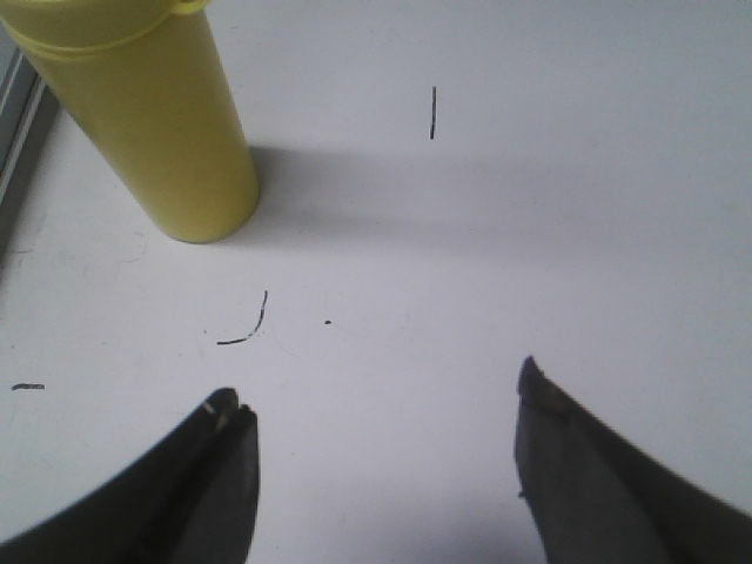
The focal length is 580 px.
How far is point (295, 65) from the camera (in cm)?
36.3
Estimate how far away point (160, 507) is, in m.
0.073
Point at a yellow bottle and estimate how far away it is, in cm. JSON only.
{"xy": [132, 65], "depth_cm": 19.3}
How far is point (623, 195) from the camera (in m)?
0.332
